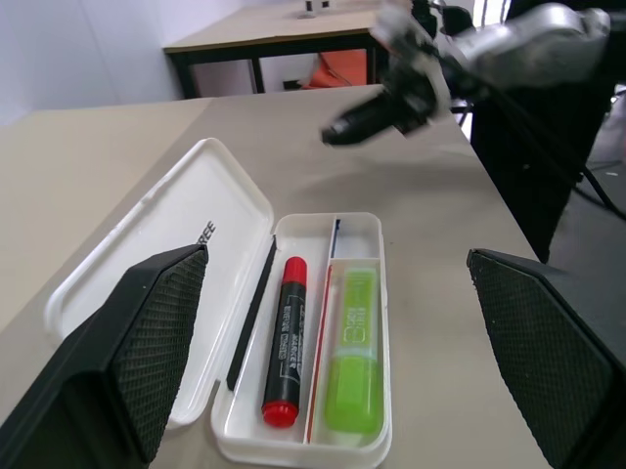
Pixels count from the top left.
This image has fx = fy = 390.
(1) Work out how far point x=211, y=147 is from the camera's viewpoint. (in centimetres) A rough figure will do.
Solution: Its depth is about 29 cm.
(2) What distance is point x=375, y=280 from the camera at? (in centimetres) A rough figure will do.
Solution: Depth: 26 cm.
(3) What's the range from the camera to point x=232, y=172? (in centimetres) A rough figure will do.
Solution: About 30 cm from the camera.
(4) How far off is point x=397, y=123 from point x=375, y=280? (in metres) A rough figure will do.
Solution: They're about 0.17 m apart.
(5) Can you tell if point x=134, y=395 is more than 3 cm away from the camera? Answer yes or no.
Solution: Yes
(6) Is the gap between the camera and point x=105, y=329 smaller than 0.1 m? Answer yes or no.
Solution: Yes
